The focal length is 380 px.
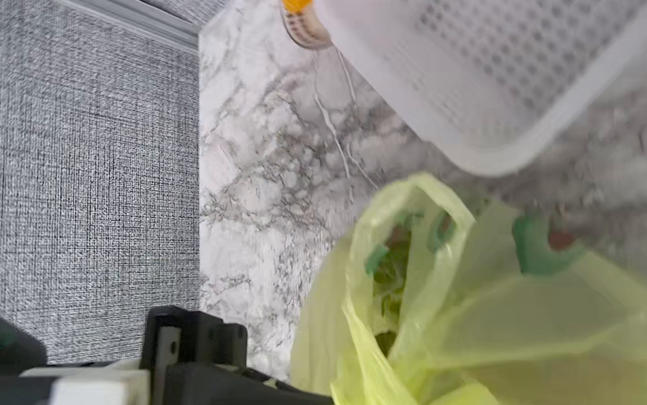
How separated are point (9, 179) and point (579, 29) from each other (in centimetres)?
78.1

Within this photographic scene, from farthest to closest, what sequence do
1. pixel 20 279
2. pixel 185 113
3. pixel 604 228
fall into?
pixel 185 113, pixel 20 279, pixel 604 228

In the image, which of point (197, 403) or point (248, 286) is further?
point (248, 286)

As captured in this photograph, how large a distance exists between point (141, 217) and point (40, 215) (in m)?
0.162

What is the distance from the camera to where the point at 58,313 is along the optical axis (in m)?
0.627

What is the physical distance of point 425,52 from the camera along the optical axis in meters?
0.373

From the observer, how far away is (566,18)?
31.4 centimetres

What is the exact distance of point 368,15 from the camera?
377 mm

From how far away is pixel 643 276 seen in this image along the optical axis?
0.255 meters

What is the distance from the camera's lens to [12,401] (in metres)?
0.105

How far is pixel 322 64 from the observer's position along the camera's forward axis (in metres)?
0.528

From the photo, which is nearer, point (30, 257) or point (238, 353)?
point (238, 353)

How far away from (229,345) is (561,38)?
33.3cm

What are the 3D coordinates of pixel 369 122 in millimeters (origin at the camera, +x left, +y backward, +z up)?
(-54, -455, 86)

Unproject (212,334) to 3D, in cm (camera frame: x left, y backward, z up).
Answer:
(6.5, -21.3, -7.2)

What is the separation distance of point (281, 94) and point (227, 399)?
1.589 feet

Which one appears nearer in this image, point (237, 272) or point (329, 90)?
point (329, 90)

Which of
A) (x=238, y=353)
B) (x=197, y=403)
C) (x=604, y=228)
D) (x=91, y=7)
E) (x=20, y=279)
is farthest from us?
(x=91, y=7)

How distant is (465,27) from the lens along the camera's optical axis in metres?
0.375

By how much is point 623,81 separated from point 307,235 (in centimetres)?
35.8

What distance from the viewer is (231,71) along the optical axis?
712 mm

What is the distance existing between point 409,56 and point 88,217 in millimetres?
624

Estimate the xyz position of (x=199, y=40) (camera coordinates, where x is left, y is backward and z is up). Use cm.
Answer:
(26.2, -82.9, 31.5)
